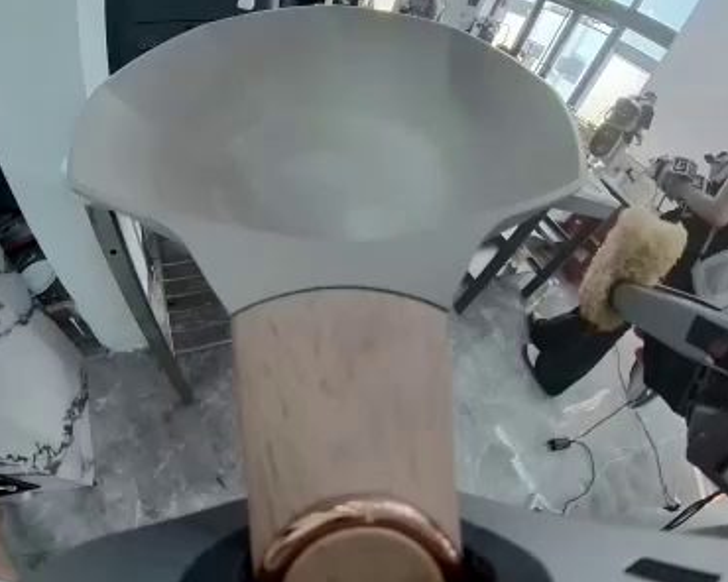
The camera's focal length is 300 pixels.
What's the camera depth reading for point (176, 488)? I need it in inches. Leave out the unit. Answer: 26.5
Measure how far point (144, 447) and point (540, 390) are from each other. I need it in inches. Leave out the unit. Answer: 67.8
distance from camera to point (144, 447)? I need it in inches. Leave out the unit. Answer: 28.3
